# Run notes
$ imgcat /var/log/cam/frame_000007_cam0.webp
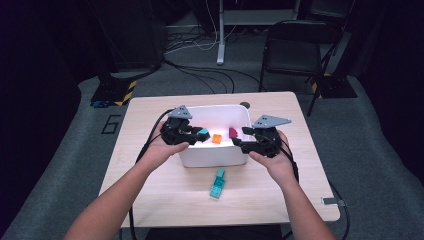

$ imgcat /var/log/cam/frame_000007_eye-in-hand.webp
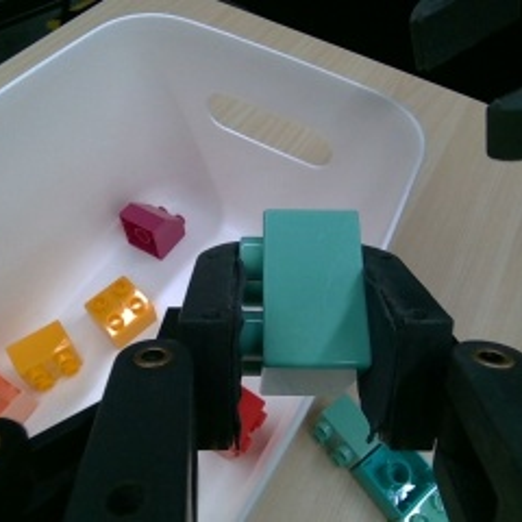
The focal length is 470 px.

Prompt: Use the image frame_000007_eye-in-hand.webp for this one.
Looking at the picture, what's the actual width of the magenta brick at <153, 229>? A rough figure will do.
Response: About 4 centimeters.

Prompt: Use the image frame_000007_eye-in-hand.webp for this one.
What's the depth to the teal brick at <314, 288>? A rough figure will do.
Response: 8 centimeters.

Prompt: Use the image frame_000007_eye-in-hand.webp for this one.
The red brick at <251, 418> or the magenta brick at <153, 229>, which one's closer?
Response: That's the red brick.

